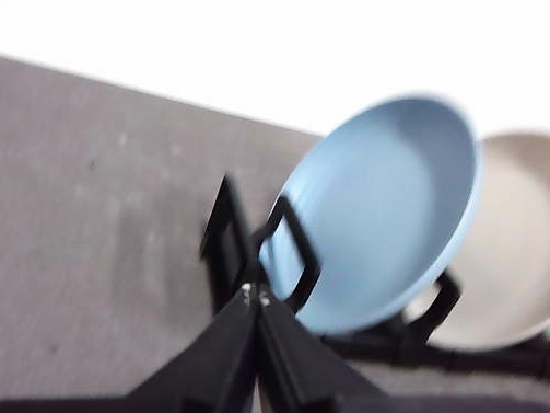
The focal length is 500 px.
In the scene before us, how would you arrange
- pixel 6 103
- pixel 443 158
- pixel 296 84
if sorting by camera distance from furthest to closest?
pixel 296 84, pixel 6 103, pixel 443 158

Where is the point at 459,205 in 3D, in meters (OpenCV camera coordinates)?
(0.121, -0.001, 0.331)

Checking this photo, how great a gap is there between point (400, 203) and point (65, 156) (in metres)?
0.338

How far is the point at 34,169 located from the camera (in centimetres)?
46.2

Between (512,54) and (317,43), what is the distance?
0.333 metres

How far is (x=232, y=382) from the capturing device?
3.51 inches

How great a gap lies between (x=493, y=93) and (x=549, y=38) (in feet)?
0.381

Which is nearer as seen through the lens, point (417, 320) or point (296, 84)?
point (417, 320)

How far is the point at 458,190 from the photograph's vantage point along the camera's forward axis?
13.59 inches

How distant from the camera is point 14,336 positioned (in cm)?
29.6

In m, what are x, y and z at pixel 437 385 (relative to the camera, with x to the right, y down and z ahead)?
(0.127, 0.139, 0.397)

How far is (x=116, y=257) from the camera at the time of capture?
392mm

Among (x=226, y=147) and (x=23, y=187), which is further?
(x=226, y=147)

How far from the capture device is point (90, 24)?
69.0cm

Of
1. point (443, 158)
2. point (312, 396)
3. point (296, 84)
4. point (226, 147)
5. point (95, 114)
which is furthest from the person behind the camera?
point (296, 84)

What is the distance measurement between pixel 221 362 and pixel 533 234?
39.1 centimetres

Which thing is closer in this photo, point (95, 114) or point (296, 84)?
point (95, 114)

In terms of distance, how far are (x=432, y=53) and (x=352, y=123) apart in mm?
461

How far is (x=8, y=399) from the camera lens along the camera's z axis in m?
0.260

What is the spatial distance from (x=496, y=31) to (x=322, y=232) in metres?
0.591

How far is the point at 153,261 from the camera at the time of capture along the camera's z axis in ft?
1.328

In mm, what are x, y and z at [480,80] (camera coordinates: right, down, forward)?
(350, -215, 864)

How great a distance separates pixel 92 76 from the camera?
72.6 centimetres
